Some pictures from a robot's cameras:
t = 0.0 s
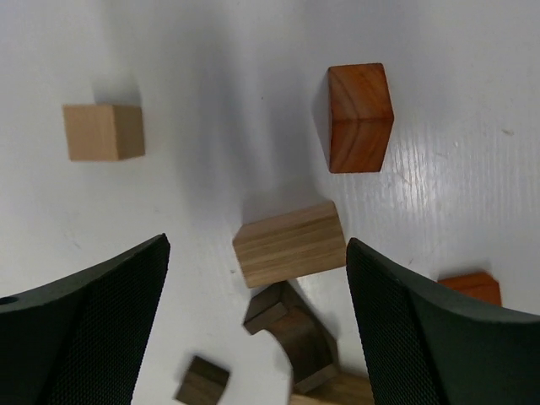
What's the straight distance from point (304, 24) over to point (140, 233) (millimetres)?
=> 161
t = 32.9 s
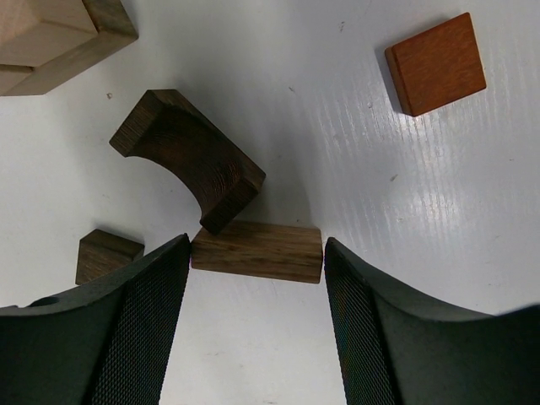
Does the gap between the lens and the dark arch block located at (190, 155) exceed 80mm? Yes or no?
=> Yes
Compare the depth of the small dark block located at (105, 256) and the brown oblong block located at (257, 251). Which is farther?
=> small dark block
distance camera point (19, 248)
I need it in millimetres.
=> 193
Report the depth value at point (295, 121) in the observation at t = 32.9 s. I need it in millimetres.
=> 153
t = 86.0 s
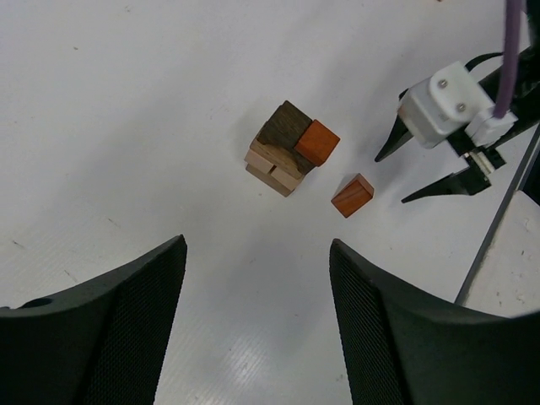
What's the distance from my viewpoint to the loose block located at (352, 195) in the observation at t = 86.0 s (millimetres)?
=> 399
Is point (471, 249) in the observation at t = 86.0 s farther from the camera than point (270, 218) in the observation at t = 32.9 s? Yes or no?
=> Yes
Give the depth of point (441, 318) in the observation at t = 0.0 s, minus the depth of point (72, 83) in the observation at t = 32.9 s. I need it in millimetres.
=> -90
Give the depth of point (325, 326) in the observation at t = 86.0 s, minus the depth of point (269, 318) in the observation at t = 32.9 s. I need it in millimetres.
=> 179
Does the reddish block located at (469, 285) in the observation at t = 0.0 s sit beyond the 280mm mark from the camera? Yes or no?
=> No
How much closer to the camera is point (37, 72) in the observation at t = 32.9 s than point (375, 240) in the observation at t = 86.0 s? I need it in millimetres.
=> 284
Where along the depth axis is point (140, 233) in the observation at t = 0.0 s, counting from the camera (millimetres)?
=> 218
